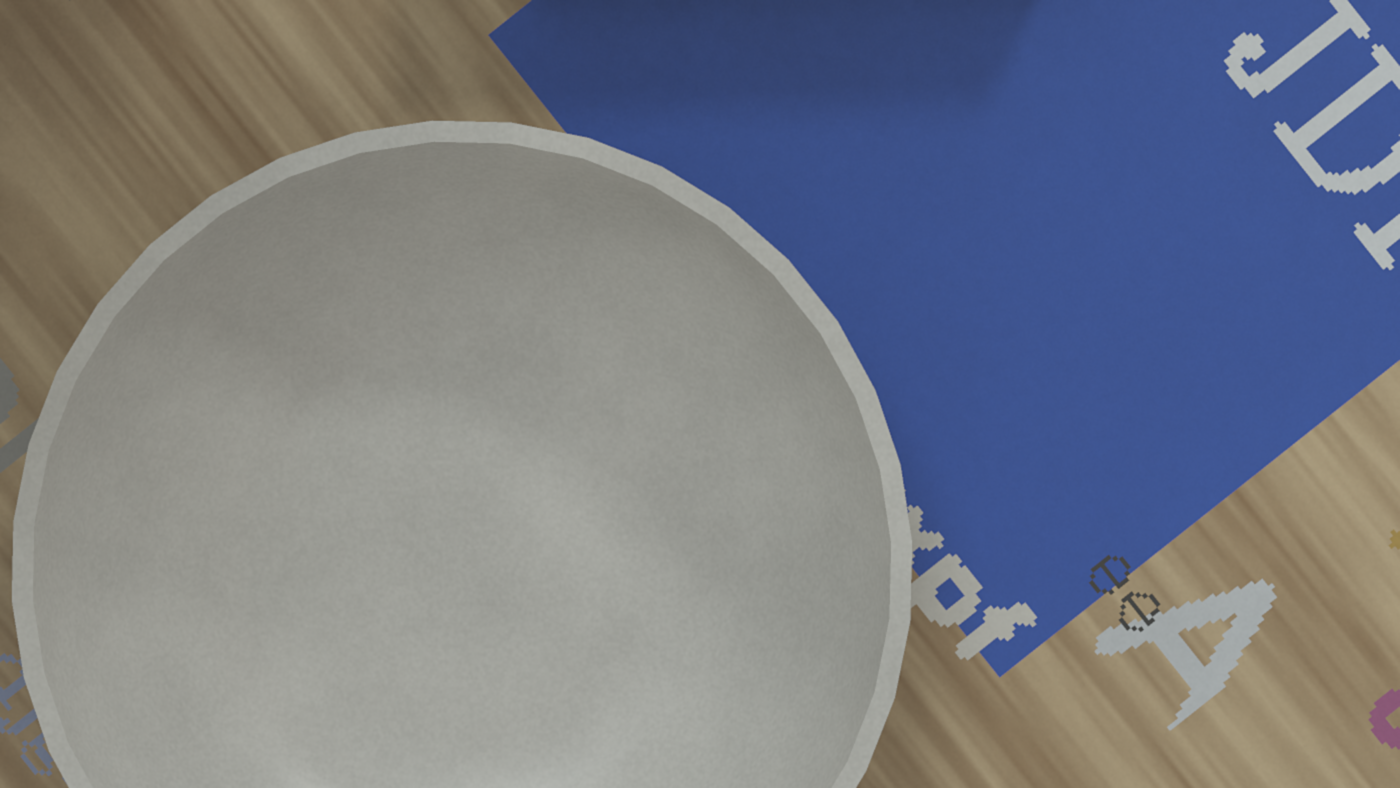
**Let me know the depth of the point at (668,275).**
842 mm

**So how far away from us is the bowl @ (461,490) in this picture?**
855 mm

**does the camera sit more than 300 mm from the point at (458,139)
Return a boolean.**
true

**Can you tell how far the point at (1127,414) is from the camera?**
858 mm

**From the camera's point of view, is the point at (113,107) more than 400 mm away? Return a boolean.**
true

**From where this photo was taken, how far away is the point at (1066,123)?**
857 mm

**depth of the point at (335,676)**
855 mm

